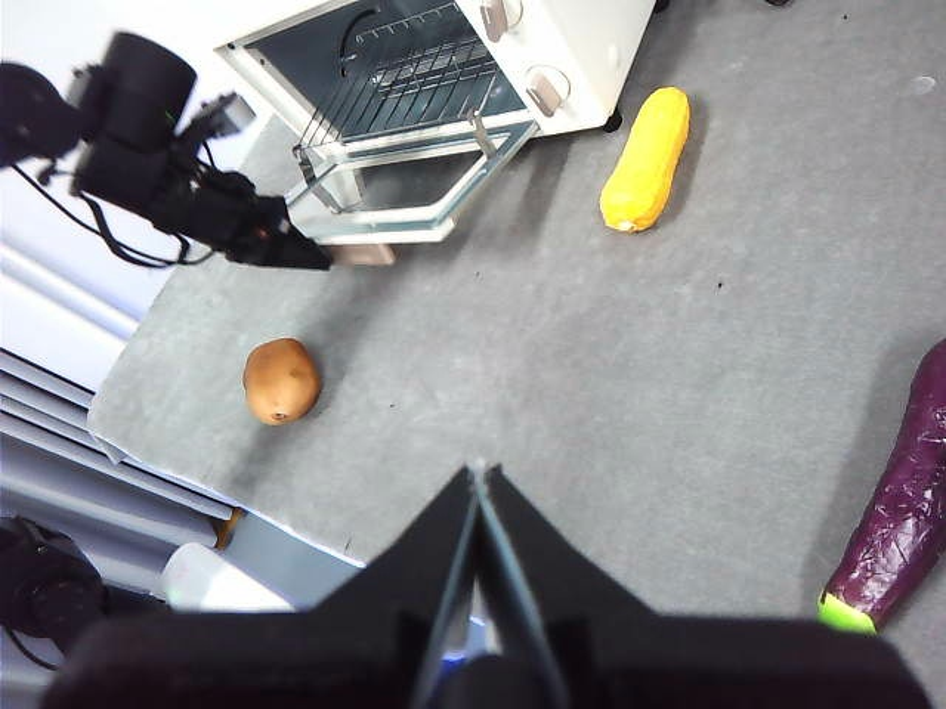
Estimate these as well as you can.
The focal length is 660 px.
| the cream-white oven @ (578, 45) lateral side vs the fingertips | right |
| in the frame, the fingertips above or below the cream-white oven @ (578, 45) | below |
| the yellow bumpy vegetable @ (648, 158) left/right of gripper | right |
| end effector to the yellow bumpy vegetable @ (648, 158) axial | 38 cm |
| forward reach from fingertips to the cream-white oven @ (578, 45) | 42 cm |
